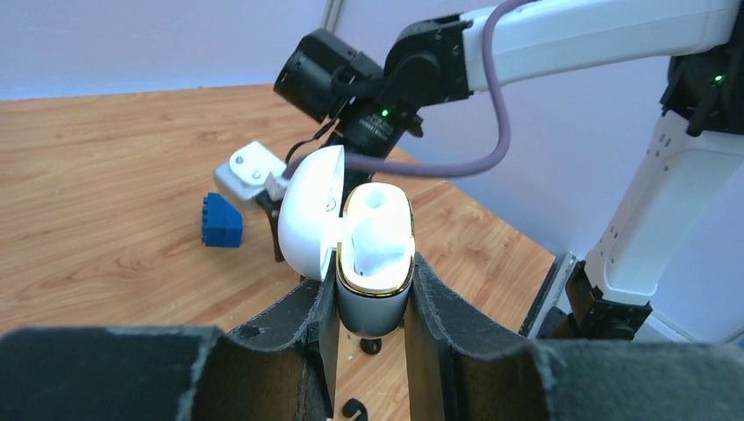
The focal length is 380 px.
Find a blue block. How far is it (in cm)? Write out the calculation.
Location: (220, 217)
Endpoints: (202, 220), (241, 220)
Apparent size = 241 - 202 = 39 px
Physical size ≈ 4.4 cm
Depth = focal length * physical size / apparent size = 380 * 4.4 / 39 = 42.9 cm
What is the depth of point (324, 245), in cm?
10.2
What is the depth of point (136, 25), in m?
0.591
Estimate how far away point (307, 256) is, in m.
0.096
